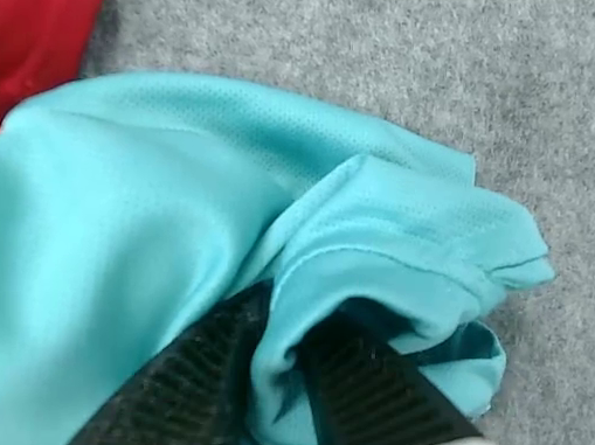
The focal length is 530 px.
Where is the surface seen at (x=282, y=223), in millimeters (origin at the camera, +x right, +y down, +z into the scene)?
(-4, 0, 135)

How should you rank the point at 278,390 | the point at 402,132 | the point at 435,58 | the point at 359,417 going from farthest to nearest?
the point at 435,58 → the point at 402,132 → the point at 278,390 → the point at 359,417

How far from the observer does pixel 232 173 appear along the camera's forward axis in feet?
0.447

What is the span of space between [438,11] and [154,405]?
146mm

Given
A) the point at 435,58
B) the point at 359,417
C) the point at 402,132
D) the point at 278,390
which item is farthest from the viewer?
the point at 435,58

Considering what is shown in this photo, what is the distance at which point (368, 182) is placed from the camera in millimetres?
132

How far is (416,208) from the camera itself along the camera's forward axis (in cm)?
13.1

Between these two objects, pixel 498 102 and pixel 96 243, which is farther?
pixel 498 102

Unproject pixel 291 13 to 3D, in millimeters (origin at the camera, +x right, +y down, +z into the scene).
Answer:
(-2, -63, 162)

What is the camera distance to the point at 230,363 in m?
0.105

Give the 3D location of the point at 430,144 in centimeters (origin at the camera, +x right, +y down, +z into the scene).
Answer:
(3.8, -2.2, 14.9)

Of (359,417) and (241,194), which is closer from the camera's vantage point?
(359,417)

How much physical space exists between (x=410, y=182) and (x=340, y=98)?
0.044 m

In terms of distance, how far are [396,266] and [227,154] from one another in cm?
5.2

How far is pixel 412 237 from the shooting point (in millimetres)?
132

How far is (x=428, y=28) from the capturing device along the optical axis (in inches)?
6.73

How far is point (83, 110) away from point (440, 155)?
0.095 meters

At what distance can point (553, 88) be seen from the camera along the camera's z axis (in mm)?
179

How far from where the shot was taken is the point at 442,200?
13.2cm

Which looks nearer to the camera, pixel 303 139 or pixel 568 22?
pixel 303 139

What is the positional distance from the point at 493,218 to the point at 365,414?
2.59 inches

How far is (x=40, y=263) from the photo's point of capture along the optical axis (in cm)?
12.2

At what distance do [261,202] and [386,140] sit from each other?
1.48 inches
